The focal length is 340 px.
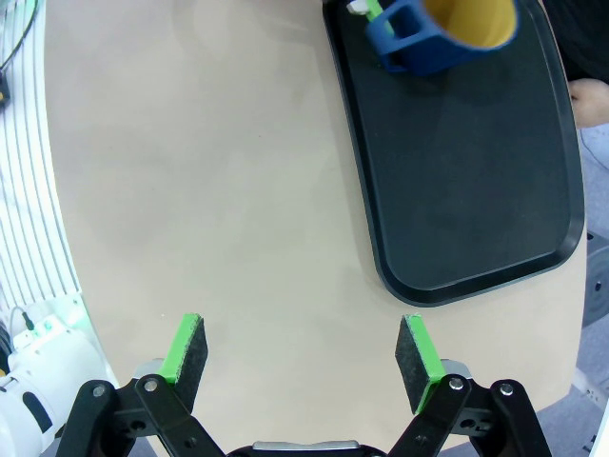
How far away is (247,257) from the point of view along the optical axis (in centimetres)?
32.3

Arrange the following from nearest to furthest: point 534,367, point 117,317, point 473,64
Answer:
point 473,64 < point 117,317 < point 534,367

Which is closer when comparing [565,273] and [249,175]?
[249,175]

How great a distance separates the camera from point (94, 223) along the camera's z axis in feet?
1.030

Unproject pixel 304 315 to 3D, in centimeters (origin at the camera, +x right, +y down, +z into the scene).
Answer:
(-0.1, 7.7, 33.5)

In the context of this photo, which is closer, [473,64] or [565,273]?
[473,64]

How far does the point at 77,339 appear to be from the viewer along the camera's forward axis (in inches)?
17.79

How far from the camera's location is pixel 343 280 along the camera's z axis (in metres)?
0.329

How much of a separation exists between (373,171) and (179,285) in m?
0.218

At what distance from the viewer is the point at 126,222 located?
315 mm

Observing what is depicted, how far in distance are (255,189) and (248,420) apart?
10.28 inches

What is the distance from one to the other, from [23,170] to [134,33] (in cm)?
35.2

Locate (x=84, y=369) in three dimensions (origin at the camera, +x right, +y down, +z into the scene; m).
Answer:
(-0.343, 0.205, 0.429)

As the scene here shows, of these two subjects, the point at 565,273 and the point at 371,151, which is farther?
the point at 565,273

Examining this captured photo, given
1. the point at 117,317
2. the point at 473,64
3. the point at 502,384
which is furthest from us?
the point at 117,317

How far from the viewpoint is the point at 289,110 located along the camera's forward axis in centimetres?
29.9

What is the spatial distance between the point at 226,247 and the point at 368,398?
22.8 centimetres

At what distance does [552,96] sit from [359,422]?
43.7cm

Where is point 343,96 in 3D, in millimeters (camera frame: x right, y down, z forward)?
(34, -124, 285)

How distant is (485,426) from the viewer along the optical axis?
0.083 m

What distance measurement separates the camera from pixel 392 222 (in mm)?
315

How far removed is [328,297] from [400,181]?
0.130 meters

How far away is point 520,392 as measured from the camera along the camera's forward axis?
0.081 m
